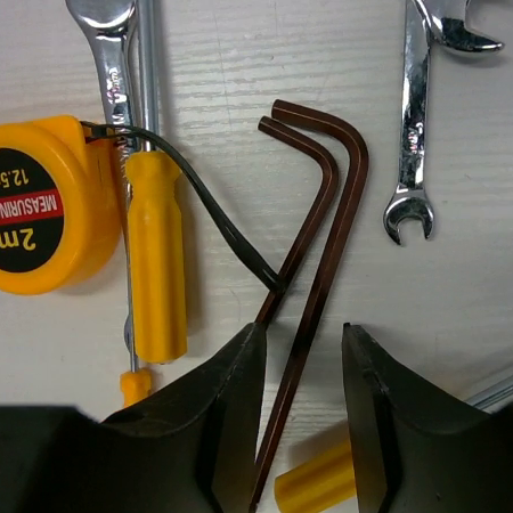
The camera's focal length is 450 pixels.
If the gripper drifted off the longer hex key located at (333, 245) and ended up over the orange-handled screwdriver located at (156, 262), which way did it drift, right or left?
left
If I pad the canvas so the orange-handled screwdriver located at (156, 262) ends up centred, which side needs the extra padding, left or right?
left
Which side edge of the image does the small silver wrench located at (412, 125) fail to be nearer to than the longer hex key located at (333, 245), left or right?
left
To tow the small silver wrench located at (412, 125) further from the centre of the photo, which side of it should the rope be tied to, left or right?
right
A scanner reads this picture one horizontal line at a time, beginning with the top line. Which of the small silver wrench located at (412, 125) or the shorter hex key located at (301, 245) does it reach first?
the small silver wrench
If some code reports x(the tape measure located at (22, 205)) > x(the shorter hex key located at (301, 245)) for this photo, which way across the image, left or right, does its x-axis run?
left
